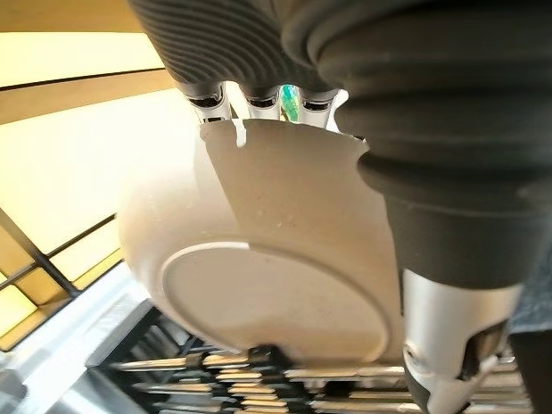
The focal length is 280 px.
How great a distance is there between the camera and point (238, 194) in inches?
4.20

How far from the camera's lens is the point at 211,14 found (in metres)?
0.068

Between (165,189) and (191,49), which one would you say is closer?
(191,49)

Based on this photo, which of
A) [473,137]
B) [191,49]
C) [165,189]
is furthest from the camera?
[165,189]

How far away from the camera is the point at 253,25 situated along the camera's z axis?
0.070 m

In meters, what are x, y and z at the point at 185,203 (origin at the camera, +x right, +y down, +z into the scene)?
(-0.035, -0.001, 0.111)

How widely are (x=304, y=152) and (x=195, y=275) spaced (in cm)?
8.3

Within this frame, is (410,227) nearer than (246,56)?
Yes

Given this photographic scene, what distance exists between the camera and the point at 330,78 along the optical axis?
0.062 meters

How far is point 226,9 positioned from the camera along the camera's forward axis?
66mm

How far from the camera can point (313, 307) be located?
0.139 m

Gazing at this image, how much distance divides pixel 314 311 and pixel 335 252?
0.189 ft

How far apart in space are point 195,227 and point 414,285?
79 millimetres

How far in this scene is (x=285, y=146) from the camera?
0.104m

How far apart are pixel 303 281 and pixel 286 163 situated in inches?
2.14

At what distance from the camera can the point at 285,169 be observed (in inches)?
4.06

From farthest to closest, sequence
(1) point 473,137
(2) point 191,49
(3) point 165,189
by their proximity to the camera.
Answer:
(3) point 165,189
(2) point 191,49
(1) point 473,137

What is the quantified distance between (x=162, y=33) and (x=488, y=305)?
0.103m

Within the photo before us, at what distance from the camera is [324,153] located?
0.331 feet

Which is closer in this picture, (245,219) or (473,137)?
(473,137)

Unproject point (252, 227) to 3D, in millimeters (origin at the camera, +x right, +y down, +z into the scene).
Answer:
(-9, 8, 104)

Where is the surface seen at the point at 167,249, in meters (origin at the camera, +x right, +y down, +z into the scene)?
(-0.047, 0.019, 0.121)

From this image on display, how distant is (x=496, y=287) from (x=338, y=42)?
0.194 ft
